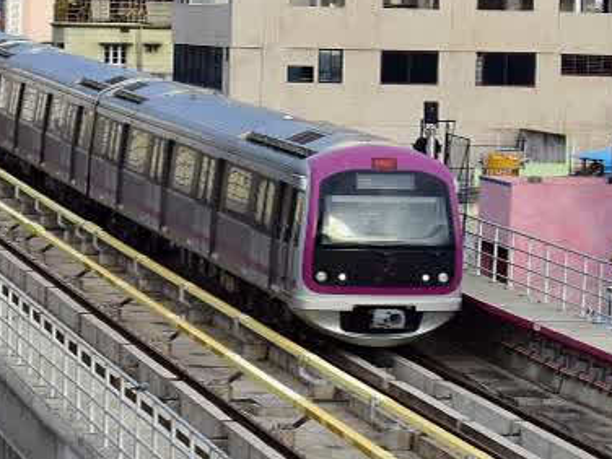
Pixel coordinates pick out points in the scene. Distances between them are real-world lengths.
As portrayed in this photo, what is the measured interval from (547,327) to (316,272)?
2.74m

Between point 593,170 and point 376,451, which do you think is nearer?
point 376,451

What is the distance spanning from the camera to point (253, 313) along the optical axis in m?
31.2

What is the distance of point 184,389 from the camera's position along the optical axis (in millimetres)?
24645

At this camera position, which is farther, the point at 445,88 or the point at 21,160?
the point at 445,88

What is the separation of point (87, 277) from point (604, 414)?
33.6 feet

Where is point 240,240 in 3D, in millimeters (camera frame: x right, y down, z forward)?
(-780, 125, 30422)

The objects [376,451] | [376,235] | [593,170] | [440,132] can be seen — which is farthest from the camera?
[440,132]

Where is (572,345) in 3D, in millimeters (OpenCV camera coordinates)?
(2878, 1258, 27925)

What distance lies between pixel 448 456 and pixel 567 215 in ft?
48.7

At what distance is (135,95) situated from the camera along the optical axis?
37643 mm

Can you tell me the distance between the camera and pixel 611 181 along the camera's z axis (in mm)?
38187

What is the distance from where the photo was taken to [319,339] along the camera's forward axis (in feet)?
96.4

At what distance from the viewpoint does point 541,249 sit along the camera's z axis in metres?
36.2

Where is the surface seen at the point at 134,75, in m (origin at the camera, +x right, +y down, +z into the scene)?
(-2.75, -2.46, 41.03)

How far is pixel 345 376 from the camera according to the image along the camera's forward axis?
85.8 ft

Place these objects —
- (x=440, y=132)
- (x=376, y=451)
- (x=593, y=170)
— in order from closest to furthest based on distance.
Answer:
(x=376, y=451) → (x=593, y=170) → (x=440, y=132)

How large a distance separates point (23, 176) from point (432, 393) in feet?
70.9

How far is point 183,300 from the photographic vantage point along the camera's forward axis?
3278 centimetres

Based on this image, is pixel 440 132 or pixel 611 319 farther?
pixel 440 132

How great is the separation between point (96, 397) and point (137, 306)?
9.63 meters

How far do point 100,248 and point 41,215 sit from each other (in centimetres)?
456

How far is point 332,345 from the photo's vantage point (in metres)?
29.4
